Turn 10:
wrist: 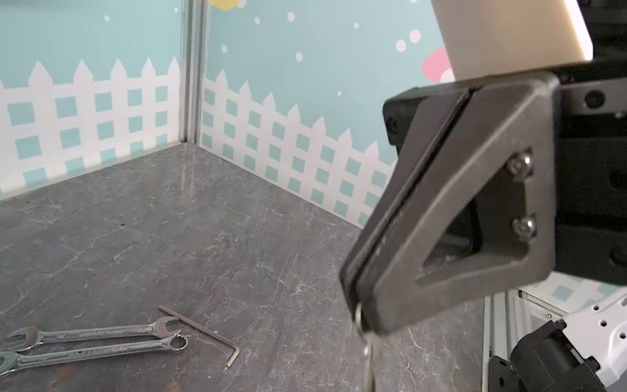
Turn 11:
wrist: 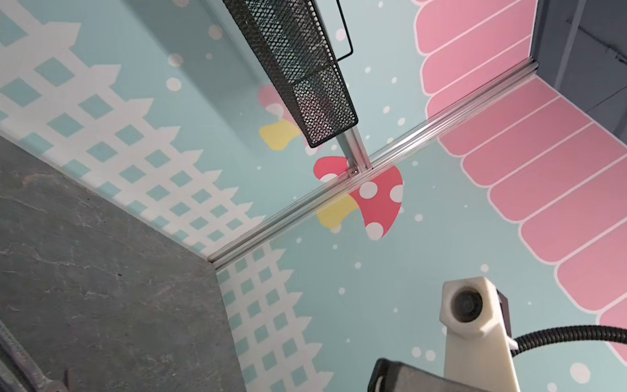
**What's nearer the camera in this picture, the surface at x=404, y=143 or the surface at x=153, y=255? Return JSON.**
{"estimate": "surface at x=153, y=255"}

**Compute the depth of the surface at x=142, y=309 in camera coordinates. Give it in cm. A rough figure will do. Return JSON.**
{"estimate_cm": 56}

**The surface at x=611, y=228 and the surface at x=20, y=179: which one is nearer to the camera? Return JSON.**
{"estimate": "surface at x=20, y=179"}

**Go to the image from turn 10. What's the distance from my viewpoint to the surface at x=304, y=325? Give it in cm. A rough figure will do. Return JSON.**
{"estimate_cm": 47}

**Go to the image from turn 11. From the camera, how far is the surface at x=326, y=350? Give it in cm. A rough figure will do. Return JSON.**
{"estimate_cm": 71}

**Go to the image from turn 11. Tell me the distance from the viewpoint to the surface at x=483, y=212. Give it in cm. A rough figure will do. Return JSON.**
{"estimate_cm": 71}

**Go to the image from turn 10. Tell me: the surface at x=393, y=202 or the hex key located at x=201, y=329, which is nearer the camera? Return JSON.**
{"estimate": "surface at x=393, y=202"}

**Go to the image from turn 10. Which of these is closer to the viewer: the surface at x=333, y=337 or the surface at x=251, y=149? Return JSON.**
{"estimate": "surface at x=333, y=337"}

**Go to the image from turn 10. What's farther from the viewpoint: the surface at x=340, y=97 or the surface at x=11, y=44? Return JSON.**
{"estimate": "surface at x=340, y=97"}

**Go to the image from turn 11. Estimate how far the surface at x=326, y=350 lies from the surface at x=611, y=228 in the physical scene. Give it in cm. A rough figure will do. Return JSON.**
{"estimate_cm": 62}

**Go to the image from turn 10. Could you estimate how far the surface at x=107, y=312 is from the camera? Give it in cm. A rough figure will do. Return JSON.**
{"estimate_cm": 44}

